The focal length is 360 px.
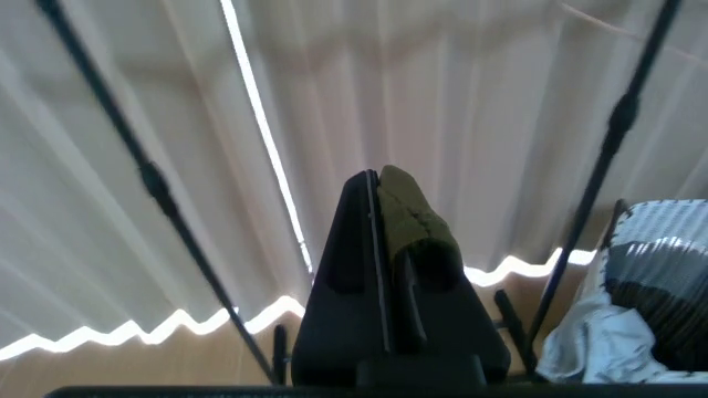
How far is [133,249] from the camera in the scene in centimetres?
102.0

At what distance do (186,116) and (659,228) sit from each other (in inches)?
44.75

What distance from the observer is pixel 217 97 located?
72.9 centimetres

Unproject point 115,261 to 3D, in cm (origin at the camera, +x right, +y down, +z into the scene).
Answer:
(-66.1, 20.1, 101.9)

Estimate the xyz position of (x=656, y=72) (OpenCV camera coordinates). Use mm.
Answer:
(678, -259, 775)

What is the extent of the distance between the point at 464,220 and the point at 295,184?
1.699ft

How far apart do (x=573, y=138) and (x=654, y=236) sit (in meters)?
0.33

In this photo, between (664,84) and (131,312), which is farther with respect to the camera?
(131,312)

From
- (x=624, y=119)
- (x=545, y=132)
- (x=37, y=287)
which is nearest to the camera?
(x=624, y=119)

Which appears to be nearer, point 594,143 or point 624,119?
point 624,119

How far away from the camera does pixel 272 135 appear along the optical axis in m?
0.76

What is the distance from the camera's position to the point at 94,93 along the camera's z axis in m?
0.43

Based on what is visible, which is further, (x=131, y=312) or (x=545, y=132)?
(x=131, y=312)

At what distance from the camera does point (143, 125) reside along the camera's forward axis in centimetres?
70.2

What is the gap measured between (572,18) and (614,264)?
65.3cm

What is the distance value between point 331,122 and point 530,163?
20.04 inches

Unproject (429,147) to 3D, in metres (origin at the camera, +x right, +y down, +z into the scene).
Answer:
(0.190, -0.103, 0.827)

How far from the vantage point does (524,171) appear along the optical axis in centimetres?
90.3

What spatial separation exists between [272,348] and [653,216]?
109.7cm

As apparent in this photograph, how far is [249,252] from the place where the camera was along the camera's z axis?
3.423 feet

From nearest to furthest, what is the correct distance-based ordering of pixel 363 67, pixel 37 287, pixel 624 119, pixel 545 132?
pixel 624 119 < pixel 363 67 < pixel 545 132 < pixel 37 287

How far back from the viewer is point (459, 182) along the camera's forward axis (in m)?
0.96

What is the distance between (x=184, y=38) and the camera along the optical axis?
26.13 inches
